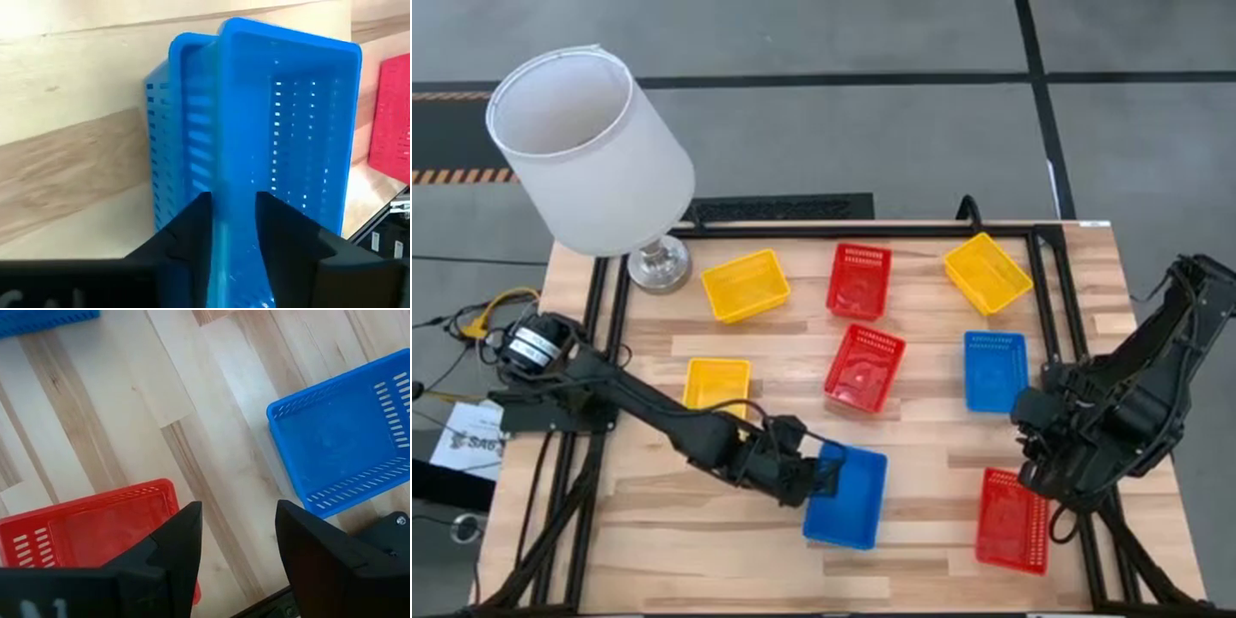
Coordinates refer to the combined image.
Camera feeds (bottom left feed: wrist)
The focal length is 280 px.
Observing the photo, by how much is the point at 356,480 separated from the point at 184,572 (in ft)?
0.896

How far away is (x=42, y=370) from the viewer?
29.6 centimetres

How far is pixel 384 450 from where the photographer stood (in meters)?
0.307

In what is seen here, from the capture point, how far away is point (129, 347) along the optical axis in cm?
29.9

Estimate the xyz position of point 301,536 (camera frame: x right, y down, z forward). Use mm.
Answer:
(28, 20, 78)

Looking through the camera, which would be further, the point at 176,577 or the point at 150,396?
the point at 150,396

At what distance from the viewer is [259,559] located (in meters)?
0.305

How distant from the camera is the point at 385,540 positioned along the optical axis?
284 millimetres

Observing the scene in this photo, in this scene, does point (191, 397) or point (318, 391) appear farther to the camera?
point (191, 397)

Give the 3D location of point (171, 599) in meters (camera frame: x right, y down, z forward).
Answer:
(-0.008, 0.031, 0.063)

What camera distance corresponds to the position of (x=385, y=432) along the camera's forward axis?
1.006ft

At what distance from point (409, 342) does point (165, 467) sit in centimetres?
31.4

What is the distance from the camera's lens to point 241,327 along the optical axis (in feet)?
0.995

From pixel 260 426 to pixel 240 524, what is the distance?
0.110m

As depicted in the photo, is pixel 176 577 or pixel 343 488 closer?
pixel 176 577

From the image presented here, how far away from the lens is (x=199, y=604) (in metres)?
0.303

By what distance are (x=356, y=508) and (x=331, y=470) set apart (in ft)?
0.172
